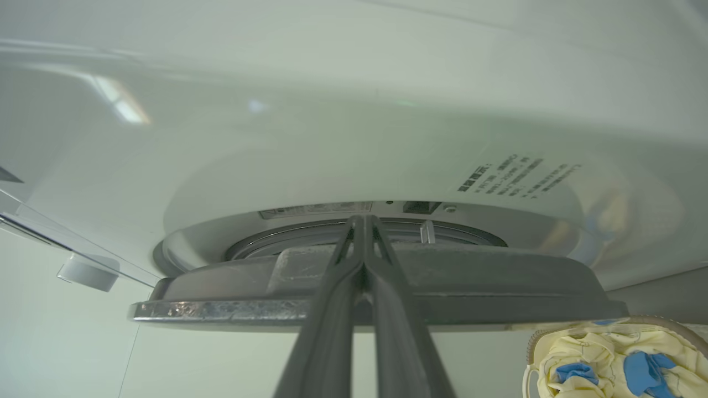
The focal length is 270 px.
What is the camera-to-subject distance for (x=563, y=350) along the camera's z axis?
1.255 feet

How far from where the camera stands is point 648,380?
326 mm
